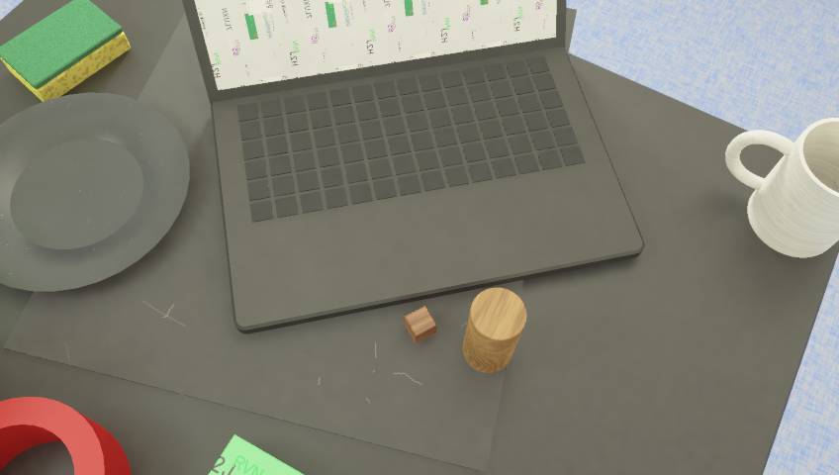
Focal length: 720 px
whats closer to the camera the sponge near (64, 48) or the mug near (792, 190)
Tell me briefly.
Closer: the mug
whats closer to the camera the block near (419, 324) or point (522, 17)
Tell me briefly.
Closer: the block near (419, 324)
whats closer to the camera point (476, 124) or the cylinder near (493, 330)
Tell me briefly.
Closer: the cylinder near (493, 330)
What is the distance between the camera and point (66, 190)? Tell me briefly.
About 560 mm from the camera.
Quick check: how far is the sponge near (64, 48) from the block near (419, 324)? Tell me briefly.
Estimated: 379 mm.
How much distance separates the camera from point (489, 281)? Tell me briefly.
524 mm, roughly.
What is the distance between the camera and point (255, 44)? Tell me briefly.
Roughly 573 mm.
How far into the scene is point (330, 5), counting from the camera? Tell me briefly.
Estimated at 568 mm.
